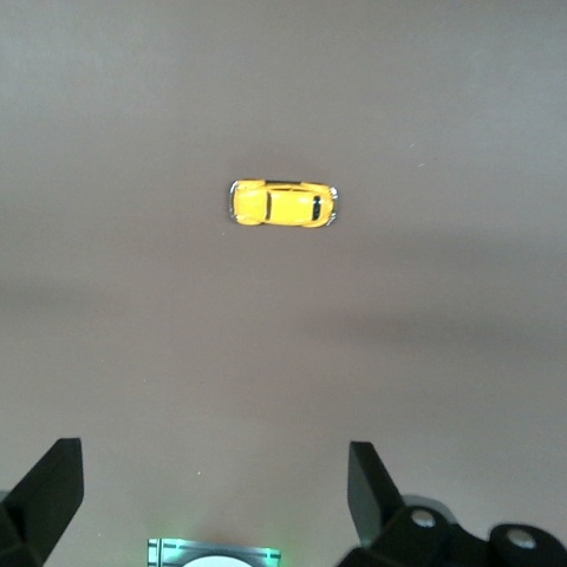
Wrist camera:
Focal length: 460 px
Question: The car at <282, 204> less wide than 8 centimeters?
Answer: yes

Question: The car at <282, 204> — depth?
Answer: Relative to the camera, the car at <282, 204> sits at a depth of 46.4 centimeters.

